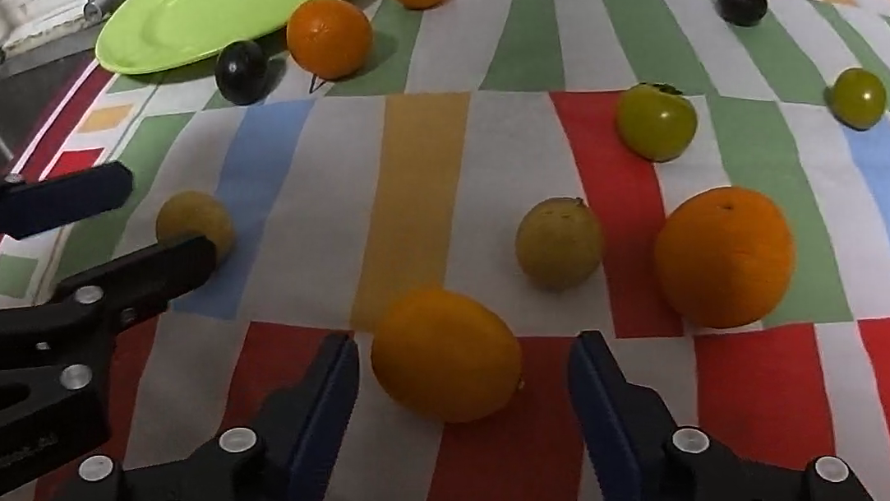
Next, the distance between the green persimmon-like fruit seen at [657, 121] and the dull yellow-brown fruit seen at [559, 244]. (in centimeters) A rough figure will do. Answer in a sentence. The actual distance between the green persimmon-like fruit seen at [657, 121] and the dull yellow-brown fruit seen at [559, 244] is close to 6 cm.
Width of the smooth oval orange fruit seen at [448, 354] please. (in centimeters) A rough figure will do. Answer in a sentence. The real-world width of the smooth oval orange fruit seen at [448, 354] is close to 4 cm.
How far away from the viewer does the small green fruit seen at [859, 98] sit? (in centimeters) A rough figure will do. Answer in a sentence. By my estimate, the small green fruit seen at [859, 98] is 17 cm from the camera.
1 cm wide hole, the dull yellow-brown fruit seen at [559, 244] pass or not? no
